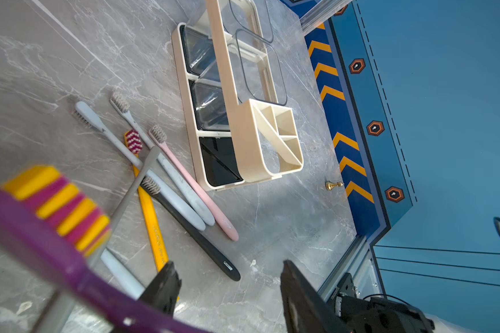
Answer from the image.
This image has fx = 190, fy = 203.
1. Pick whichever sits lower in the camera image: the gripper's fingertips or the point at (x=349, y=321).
the point at (x=349, y=321)
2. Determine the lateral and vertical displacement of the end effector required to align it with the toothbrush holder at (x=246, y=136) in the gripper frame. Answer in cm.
right 1.6 centimetres, up 2.4 centimetres
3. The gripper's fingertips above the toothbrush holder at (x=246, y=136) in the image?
no
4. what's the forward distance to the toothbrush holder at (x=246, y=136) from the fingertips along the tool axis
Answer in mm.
approximately 116 millimetres
